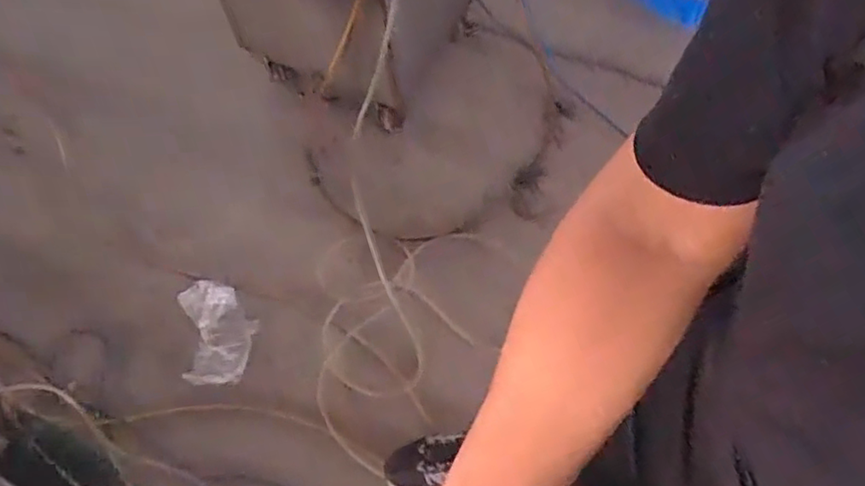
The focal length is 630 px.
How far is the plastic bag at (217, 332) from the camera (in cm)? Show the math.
Edges: (216, 281), (217, 385)
Real size ≈ 24.2 cm
Size in the image = √((217 - 216)² + (385 - 281)²) = 104 px
Distance = focal length × real size / size in the image = 630 × 24.2 / 104 = 146.6 cm
